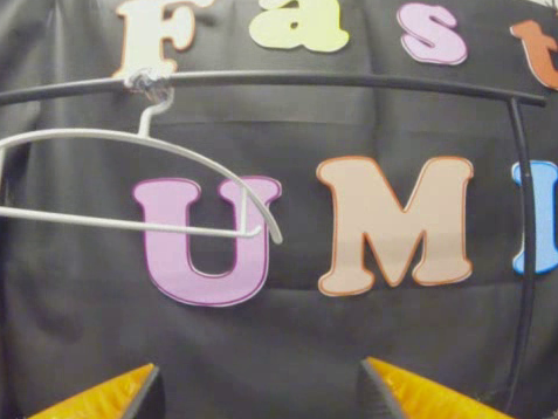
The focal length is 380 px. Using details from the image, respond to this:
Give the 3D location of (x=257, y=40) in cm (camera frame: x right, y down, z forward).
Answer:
(-4.6, -47.1, 83.4)

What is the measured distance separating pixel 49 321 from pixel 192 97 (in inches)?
25.76

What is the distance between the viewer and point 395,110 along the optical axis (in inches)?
31.29

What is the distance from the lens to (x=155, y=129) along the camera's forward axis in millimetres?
772

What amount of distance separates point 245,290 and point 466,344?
52.5 cm

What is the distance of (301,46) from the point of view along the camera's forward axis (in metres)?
0.834

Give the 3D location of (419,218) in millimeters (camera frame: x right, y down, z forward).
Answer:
(295, 20, 747)

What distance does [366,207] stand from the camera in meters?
0.740

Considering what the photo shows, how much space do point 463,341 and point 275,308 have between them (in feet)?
1.456

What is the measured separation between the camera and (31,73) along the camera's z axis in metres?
0.739

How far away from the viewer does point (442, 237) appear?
2.463ft

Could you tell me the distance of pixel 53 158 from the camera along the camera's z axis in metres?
0.764

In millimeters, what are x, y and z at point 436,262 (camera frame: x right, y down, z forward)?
(342, 128, 751)

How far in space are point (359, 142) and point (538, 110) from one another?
575mm

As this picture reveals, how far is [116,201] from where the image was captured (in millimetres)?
752

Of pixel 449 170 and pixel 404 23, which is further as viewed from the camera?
pixel 404 23

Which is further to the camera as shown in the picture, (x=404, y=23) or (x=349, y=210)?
(x=404, y=23)

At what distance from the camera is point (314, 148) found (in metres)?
0.761

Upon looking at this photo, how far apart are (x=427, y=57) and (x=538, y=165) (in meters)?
0.421

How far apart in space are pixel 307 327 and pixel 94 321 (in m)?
0.461
